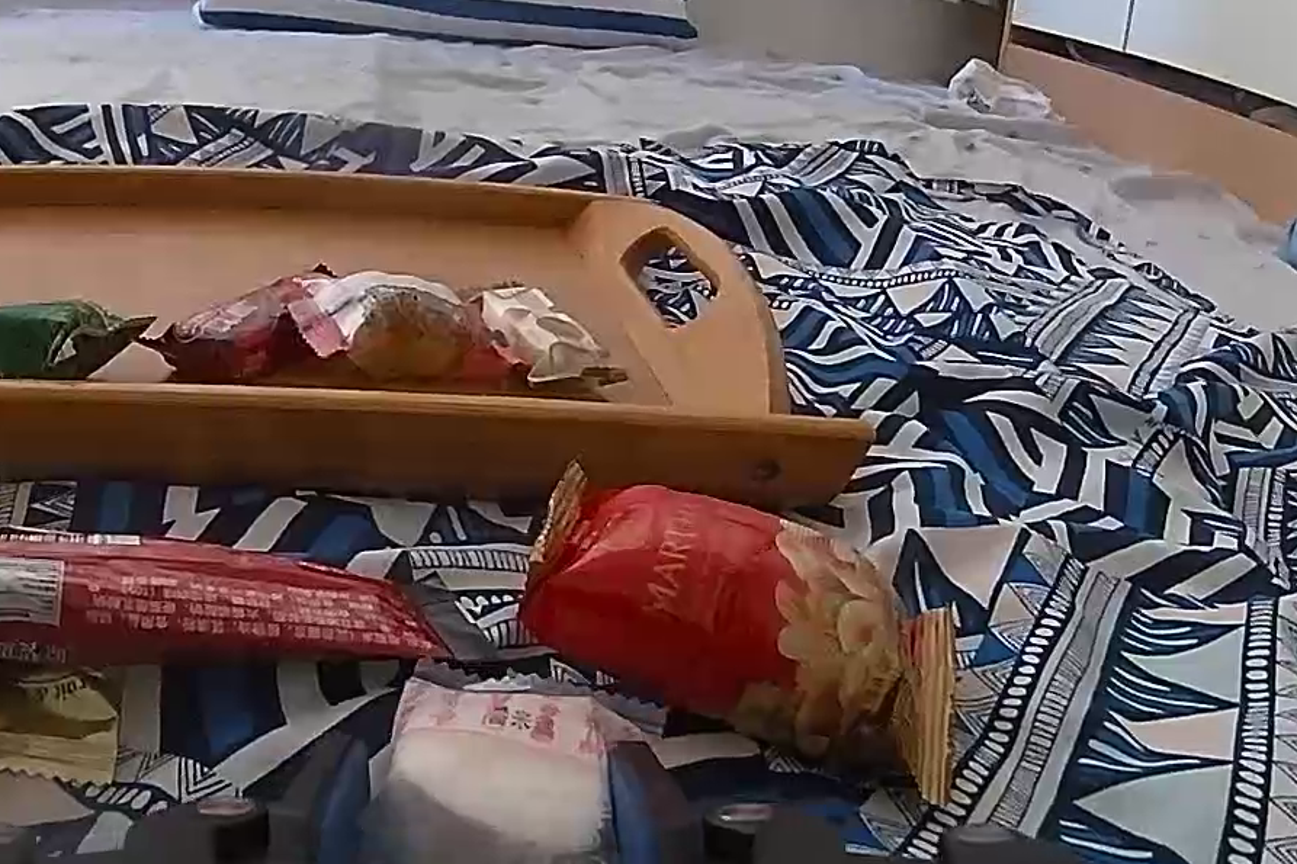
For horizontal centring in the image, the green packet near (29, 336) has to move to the right.
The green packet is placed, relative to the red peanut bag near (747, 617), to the left in this shot.
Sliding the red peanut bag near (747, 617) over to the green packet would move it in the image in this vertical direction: up.
